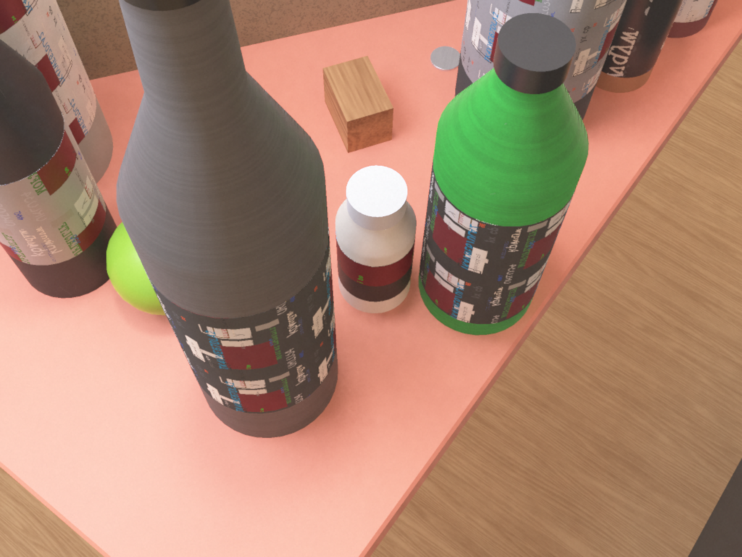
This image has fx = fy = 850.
camera to the block near <358, 104> distance pls Answer: That's 524 millimetres.
Could you work out the distance between the block near <358, 104> and the bottle near <502, 180>? Answer: Approximately 188 millimetres.
how far is the coin near <445, 58> from the spot at pixel <566, 168> in real life Answer: ~244 millimetres
